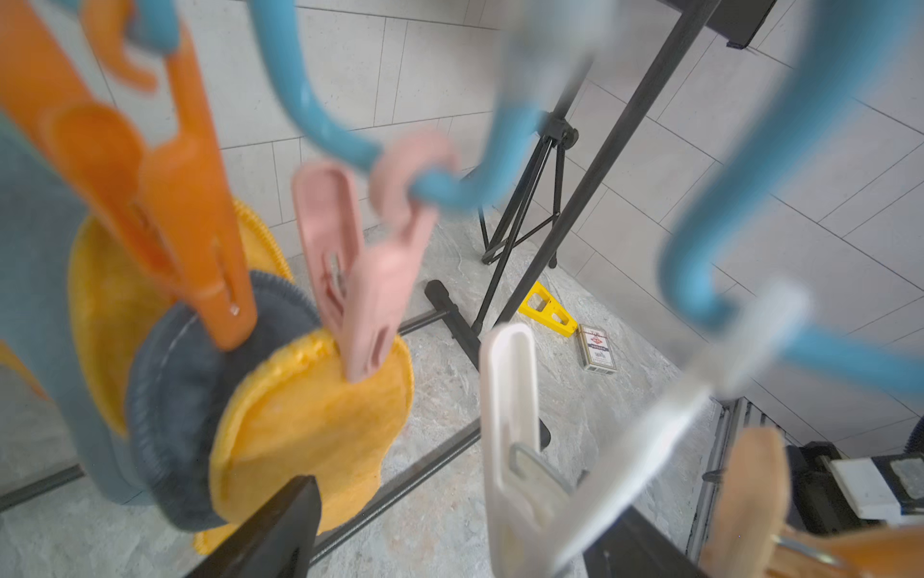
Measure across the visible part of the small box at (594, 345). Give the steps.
Physical span ≈ 9.0 cm
Edges: (590, 326), (601, 373)
Span in pixels = √((601 - 590)² + (373 - 326)²) = 48 px
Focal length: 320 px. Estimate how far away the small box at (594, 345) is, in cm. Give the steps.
Depth = focal length · physical span / span in pixels = 320 · 9.0 / 48 = 60.0 cm
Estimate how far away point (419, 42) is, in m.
0.46
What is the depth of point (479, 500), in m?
0.41
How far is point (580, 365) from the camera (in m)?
0.60
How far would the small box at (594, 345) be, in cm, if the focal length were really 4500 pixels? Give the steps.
Depth = focal length · physical span / span in pixels = 4500 · 9.0 / 48 = 843.8 cm
